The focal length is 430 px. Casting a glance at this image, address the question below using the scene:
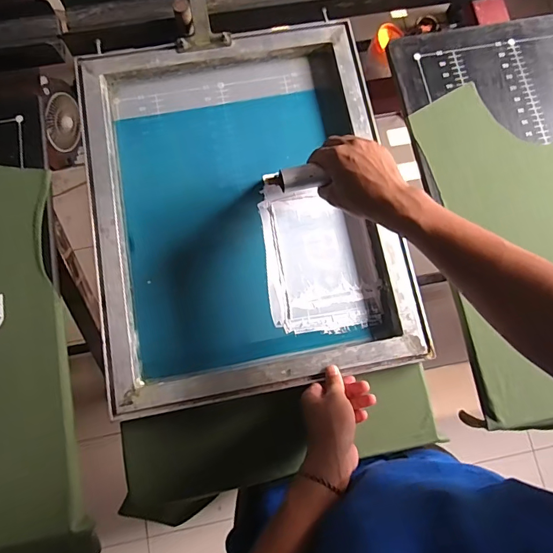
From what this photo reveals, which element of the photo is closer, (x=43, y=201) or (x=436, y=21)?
(x=43, y=201)

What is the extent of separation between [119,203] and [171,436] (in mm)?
324

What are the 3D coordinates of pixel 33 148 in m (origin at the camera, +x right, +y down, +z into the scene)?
(-0.359, -0.190, 0.614)

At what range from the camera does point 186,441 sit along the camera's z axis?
0.571 metres

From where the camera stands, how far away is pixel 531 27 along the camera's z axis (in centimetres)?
69.1

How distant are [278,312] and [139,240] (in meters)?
0.221

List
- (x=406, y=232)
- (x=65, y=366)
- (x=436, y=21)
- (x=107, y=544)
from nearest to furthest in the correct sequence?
(x=406, y=232), (x=65, y=366), (x=107, y=544), (x=436, y=21)

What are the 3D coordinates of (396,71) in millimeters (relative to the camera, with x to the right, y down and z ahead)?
(192, -330, 664)

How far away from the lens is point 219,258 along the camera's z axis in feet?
1.992

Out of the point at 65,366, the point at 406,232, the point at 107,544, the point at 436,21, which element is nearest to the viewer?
the point at 406,232

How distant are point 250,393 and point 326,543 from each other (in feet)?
0.681

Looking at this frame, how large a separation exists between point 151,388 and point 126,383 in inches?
1.26

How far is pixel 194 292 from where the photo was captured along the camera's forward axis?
60.1cm

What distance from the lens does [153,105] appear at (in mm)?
634

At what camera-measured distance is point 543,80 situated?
678 millimetres

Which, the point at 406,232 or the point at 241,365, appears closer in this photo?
the point at 406,232

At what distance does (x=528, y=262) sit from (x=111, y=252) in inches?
19.05

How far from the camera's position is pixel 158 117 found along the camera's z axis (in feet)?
2.076

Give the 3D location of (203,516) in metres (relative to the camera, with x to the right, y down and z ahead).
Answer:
(-0.237, 0.771, 1.429)

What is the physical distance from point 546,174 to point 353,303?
379 mm

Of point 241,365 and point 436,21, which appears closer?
point 241,365

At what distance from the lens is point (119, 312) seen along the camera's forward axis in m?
0.561

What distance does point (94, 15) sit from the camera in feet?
2.171
